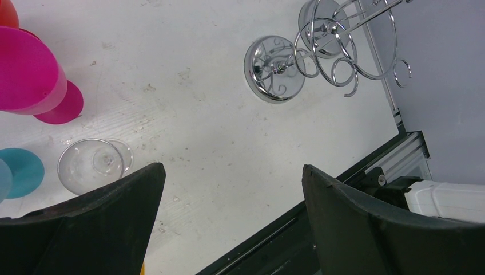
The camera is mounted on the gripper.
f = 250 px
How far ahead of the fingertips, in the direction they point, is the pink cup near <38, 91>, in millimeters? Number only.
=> 109
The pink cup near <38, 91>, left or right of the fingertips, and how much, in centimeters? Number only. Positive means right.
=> -20.1
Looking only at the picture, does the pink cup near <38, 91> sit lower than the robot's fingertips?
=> no
